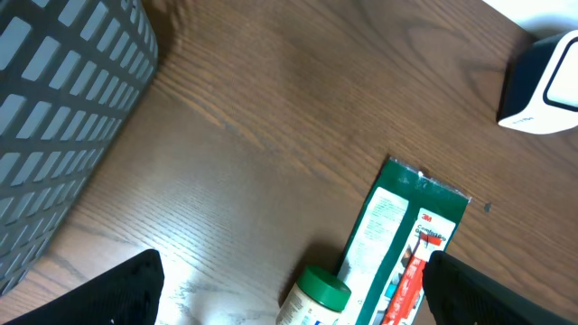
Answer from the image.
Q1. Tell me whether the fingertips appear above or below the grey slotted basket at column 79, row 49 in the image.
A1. Below.

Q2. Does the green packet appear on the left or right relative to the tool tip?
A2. Right.

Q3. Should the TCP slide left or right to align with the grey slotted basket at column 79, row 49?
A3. Left.

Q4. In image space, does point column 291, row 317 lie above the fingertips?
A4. No.

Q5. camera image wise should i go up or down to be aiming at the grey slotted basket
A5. Up.

